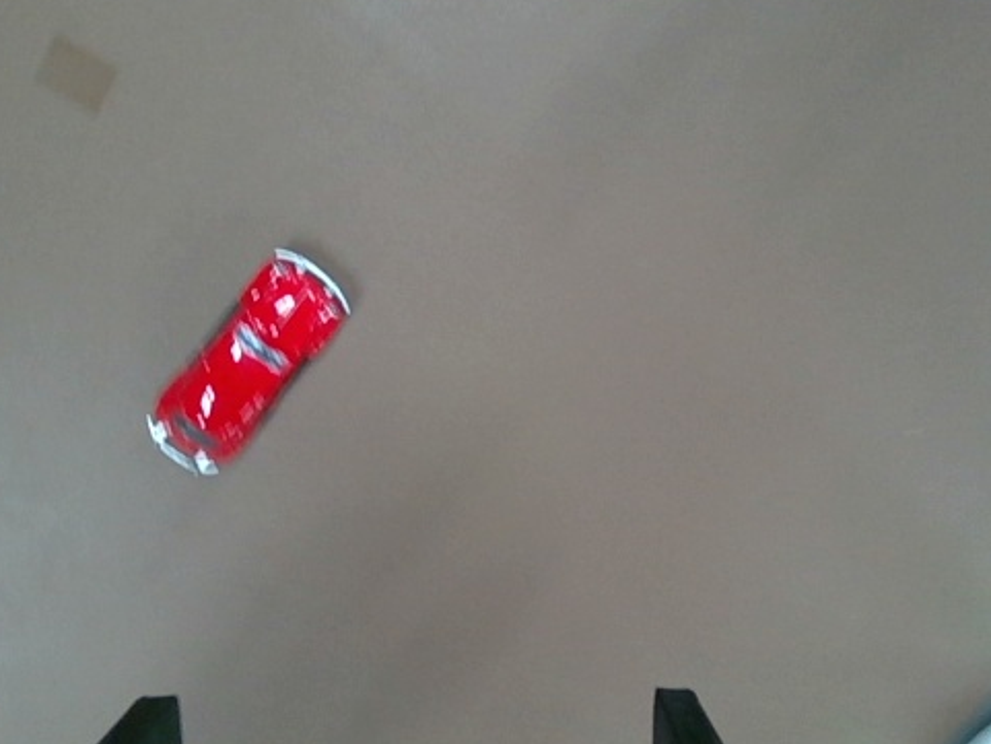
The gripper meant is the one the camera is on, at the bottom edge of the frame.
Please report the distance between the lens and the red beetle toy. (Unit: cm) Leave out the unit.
37.8

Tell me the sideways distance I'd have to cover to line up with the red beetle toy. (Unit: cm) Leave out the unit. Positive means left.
9.6

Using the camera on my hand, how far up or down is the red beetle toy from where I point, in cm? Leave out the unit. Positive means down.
-6.4

